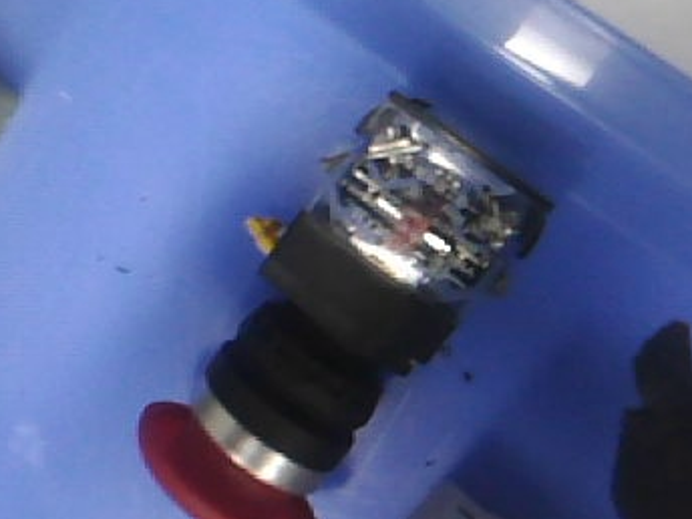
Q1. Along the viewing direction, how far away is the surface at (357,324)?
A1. 6.7in

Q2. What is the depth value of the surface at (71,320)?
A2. 8.3in

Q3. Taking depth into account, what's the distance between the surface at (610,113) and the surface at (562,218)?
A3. 1.2in

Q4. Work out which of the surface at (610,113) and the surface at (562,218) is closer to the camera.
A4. the surface at (610,113)

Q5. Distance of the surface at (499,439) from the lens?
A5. 7.7in

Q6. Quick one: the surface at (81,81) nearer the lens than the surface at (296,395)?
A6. no

